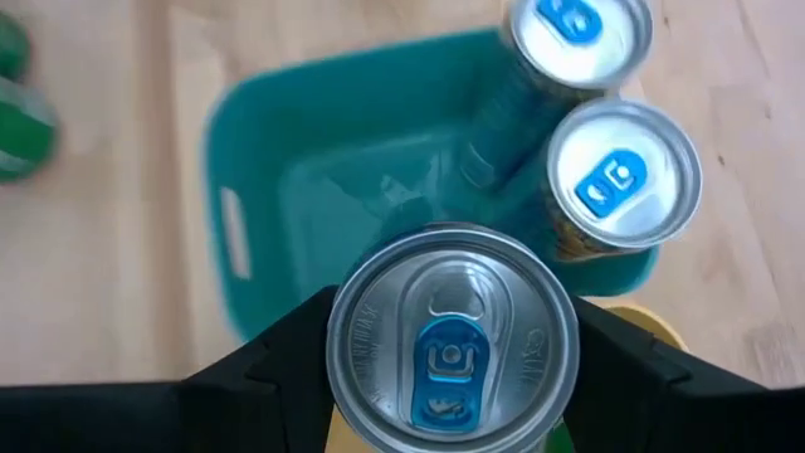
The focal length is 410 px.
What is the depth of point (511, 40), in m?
0.145
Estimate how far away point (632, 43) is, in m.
0.137
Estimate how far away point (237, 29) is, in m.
0.291
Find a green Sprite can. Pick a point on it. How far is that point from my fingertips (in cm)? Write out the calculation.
Where the fingertips would meet: at (441, 299), depth ≈ 10.9 cm
Green Sprite can: at (27, 113), depth ≈ 24.8 cm
Ahead = object depth - fingertip depth = 24.8 - 10.9 = 13.9 cm
Right of the fingertips ≈ -24.0 cm
Down from the fingertips ≈ -9.0 cm
Distance = sqrt(ahead^2 + right^2 + down^2) = sqrt(13.9^2 + (-24.0)^2 + (-9.0)^2) = 29.2 cm
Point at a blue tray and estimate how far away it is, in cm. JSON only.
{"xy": [336, 130], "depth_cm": 25.0}
